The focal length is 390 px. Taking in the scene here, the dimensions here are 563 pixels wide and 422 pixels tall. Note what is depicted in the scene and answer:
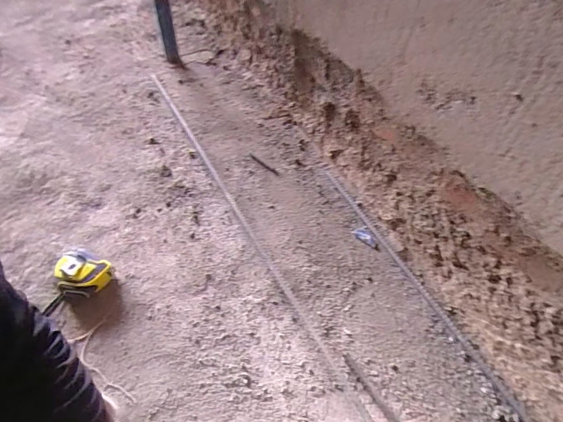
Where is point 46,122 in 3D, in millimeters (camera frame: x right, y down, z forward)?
(-547, -205, 911)

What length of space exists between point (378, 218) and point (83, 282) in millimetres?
502

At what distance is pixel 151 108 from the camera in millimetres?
938

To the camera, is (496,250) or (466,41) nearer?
(466,41)

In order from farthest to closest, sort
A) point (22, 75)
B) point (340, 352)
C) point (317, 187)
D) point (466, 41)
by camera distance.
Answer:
1. point (22, 75)
2. point (317, 187)
3. point (340, 352)
4. point (466, 41)

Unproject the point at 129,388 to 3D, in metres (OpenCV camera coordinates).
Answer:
(-0.205, 0.240, 0.530)

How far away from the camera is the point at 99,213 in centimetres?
73.5

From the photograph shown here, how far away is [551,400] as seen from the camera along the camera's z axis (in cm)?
50.4

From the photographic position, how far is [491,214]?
491 mm

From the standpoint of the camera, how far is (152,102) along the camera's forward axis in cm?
95.0

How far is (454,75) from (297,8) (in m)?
0.431

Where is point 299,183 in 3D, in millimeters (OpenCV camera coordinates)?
(36, -56, 786)

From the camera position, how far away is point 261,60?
3.234 ft

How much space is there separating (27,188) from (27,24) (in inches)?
29.16

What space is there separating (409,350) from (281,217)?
310mm

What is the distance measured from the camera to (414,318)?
23.74 inches

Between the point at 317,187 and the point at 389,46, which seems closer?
the point at 389,46

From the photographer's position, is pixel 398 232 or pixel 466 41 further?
pixel 398 232

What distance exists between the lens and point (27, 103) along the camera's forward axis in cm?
97.0

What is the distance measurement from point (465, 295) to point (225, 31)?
0.935 meters

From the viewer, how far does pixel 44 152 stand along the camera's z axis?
84.0 centimetres

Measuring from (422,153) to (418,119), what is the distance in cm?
5.8

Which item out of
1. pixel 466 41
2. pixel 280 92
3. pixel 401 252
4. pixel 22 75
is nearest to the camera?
pixel 466 41
